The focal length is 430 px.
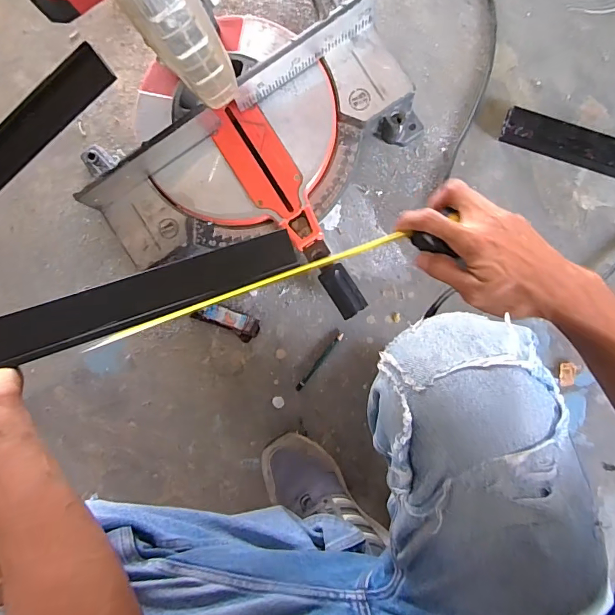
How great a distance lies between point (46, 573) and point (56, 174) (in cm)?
56.4

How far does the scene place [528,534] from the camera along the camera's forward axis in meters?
0.270

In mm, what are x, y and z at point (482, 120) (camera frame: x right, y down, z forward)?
(250, -268, 611)

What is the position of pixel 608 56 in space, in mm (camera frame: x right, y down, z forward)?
(420, -352, 596)

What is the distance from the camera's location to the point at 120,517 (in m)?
0.417

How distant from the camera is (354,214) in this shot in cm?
63.1

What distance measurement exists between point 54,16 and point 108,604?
0.577 metres

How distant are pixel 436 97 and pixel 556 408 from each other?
1.637 ft

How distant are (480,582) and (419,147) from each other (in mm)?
534

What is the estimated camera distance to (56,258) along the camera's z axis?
0.669 metres

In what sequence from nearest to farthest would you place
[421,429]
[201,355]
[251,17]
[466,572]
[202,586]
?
[421,429] < [466,572] < [202,586] < [251,17] < [201,355]

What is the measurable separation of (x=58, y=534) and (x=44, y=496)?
0.030m

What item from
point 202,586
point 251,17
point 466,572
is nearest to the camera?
point 466,572

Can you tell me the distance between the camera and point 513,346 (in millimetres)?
266

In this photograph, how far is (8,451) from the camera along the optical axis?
0.327 metres

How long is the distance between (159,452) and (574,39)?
2.818 ft

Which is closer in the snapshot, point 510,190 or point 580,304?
point 580,304

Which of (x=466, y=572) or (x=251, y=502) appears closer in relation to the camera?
(x=466, y=572)

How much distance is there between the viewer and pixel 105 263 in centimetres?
66.4

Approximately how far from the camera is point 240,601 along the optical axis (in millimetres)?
393

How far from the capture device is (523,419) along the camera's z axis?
0.828 ft

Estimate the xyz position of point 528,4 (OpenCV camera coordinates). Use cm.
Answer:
(31.1, -42.7, 60.0)

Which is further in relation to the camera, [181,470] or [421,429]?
[181,470]
